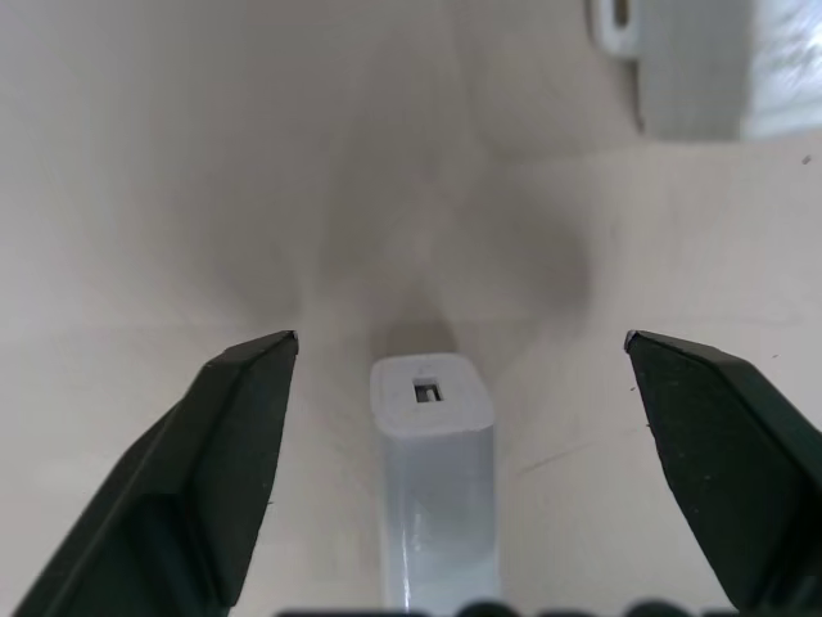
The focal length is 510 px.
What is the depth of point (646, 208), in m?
0.109
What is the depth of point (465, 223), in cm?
10.7
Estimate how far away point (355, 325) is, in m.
0.110
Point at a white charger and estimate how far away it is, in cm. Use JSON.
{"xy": [432, 408], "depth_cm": 9.4}
